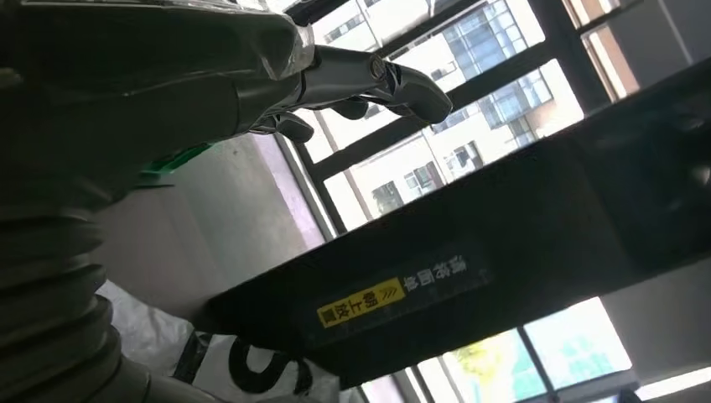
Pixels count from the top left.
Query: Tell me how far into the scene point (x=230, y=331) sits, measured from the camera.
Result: 29.1 centimetres
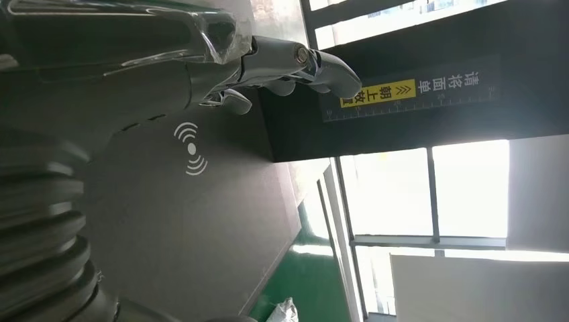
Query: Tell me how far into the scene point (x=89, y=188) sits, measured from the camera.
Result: 16.4 centimetres
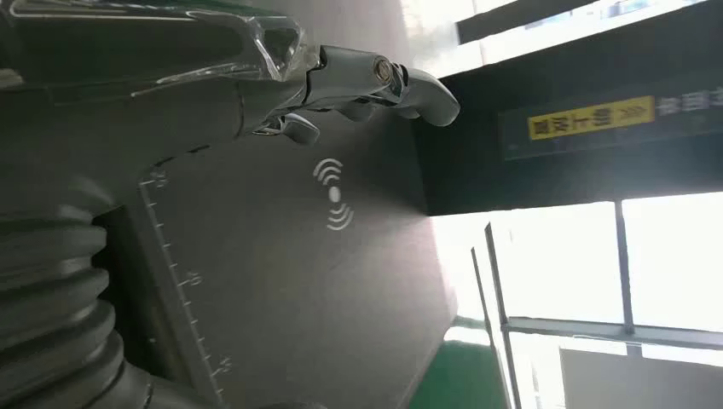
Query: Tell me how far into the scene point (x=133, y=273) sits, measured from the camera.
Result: 12.9 centimetres
